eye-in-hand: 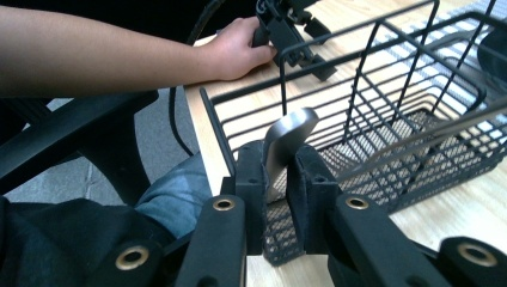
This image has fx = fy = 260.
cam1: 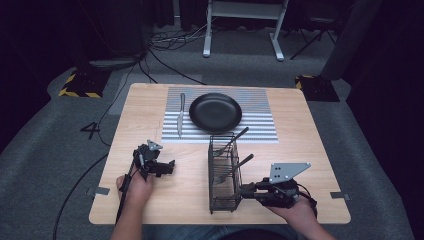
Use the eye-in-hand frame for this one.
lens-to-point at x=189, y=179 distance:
364 millimetres.
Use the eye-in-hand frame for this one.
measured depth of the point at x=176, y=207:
334 millimetres.
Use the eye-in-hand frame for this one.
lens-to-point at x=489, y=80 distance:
295 millimetres.
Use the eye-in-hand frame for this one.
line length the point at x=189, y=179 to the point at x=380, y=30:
370 millimetres.
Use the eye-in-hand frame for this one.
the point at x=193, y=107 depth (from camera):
361 millimetres.
